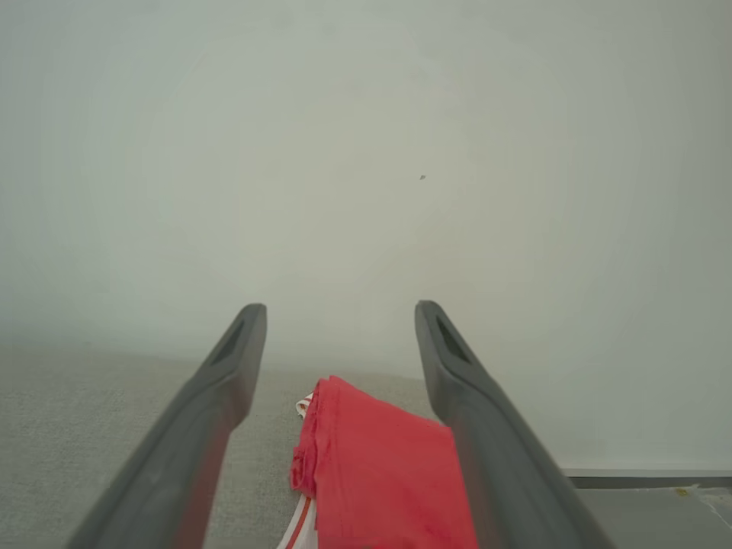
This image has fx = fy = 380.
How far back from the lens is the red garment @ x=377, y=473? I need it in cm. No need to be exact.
I'd estimate 24 cm.
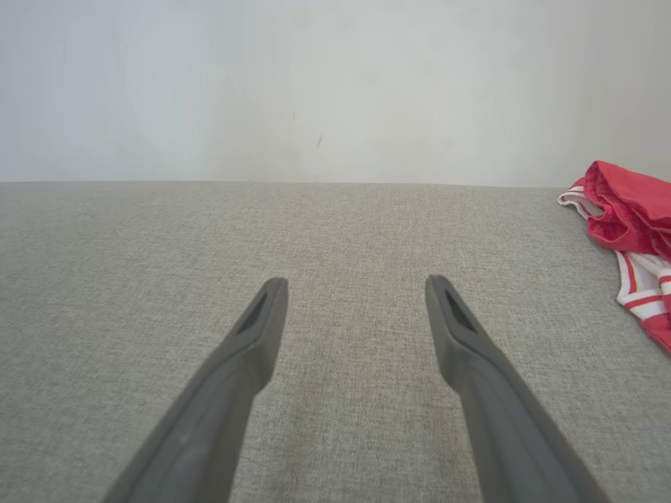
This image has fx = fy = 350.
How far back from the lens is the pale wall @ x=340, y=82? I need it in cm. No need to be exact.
I'd estimate 46 cm.
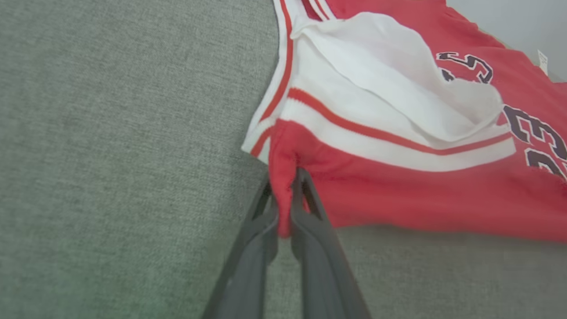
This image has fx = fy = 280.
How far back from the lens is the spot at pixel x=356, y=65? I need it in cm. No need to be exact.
I'd estimate 16 cm.
